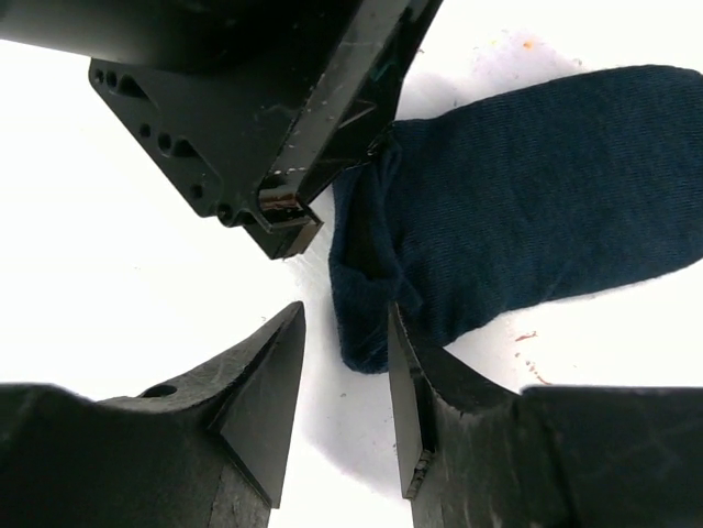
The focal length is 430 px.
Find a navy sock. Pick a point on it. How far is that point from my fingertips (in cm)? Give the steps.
Where the fingertips would meet: at (344, 315), depth ≈ 14.9 cm
Navy sock: at (555, 189), depth ≈ 16.5 cm
Ahead = object depth - fingertip depth = 16.5 - 14.9 = 1.6 cm
Right of the fingertips ≈ 8.0 cm
Down from the fingertips ≈ -4.6 cm
Straight-line distance = √(ahead² + right² + down²) = √(1.6² + 8.0² + (-4.6)²) = 9.4 cm
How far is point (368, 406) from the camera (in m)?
0.17
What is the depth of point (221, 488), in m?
0.07
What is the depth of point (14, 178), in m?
0.18
